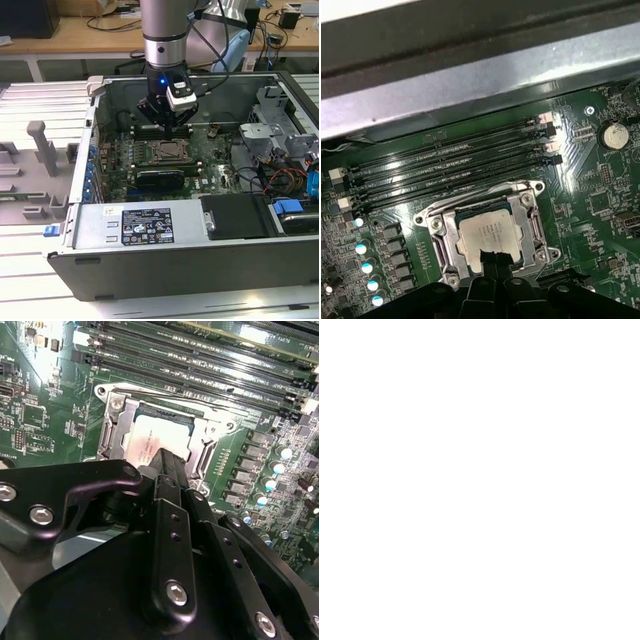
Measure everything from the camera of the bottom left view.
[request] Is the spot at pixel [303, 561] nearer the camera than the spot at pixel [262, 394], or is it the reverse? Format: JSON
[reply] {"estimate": "spot at pixel [262, 394]"}
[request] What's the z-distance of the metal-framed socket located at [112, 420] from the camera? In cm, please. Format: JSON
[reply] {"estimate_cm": 19}
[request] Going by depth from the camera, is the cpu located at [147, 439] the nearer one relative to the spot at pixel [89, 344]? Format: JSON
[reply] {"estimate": false}
